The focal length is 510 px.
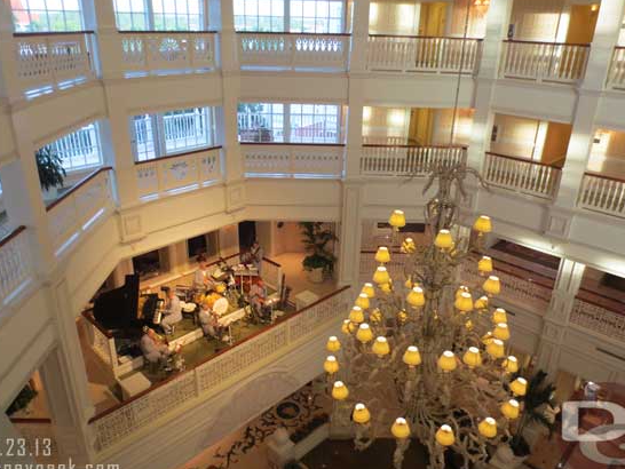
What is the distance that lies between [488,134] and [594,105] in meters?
2.13

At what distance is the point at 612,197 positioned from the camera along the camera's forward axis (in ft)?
30.2

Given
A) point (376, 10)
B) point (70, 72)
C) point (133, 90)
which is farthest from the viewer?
point (376, 10)

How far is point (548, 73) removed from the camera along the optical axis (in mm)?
9499

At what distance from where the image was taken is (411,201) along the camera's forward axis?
36.7 ft

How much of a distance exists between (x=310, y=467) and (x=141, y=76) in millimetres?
8878

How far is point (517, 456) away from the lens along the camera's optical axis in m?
11.0

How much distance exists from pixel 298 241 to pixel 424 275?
8.92 metres

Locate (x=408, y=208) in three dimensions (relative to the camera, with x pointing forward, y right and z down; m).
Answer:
(11.30, 2.13, -0.57)

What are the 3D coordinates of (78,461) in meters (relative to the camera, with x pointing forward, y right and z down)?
(7.35, -3.36, 3.27)

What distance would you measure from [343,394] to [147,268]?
783cm

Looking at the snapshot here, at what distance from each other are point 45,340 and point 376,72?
7.61 metres

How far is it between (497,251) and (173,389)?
379 inches

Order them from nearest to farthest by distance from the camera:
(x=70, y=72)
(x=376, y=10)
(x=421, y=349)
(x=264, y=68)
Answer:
(x=421, y=349), (x=70, y=72), (x=264, y=68), (x=376, y=10)

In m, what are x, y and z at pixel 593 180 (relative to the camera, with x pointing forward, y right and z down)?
(9.36, 5.19, -1.00)

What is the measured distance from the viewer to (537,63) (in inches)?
378

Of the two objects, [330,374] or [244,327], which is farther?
[244,327]

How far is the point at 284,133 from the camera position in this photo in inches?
473

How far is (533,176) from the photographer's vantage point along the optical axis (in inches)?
396

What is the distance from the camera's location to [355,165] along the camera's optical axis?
10.8 metres

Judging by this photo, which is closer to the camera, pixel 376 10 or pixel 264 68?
pixel 264 68

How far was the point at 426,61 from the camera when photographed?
10.8 metres

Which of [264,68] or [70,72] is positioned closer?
[70,72]
